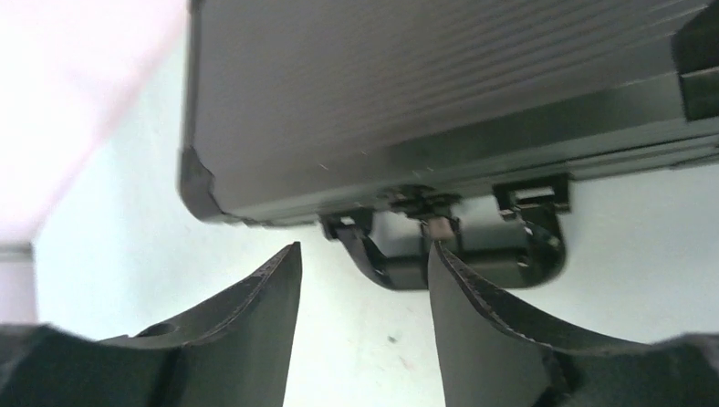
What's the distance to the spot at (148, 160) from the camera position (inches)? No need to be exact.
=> Close to 21 inches.
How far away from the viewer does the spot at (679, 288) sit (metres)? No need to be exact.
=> 0.19 metres, roughly.
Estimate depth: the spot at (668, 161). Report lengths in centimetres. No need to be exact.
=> It's 17 centimetres away.
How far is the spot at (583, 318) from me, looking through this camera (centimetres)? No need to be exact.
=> 21 centimetres.
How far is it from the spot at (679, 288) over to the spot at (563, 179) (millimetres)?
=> Roughly 83 millimetres.
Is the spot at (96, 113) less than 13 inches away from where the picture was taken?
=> No.
